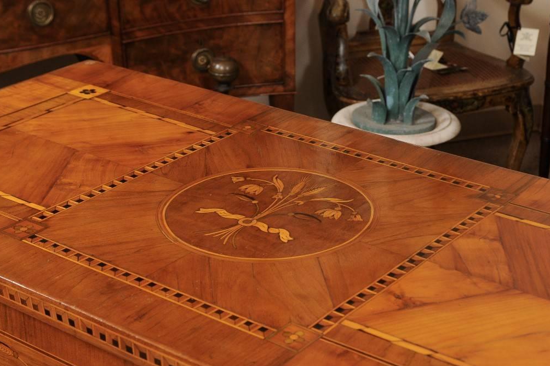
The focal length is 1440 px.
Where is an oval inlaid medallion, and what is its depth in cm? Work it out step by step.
Pixel: (267, 214)
Endpoints: (160, 217), (372, 210)
Size in pixels = √((372 - 160)² + (217 - 210)²) = 212 px
Actual size ≈ 24.9 cm
Distance = focal length × actual size / size in pixels = 1440 × 24.9 / 212 = 169.1 cm
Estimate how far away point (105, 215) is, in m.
1.677
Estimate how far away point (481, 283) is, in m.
1.565
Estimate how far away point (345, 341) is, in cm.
147.7
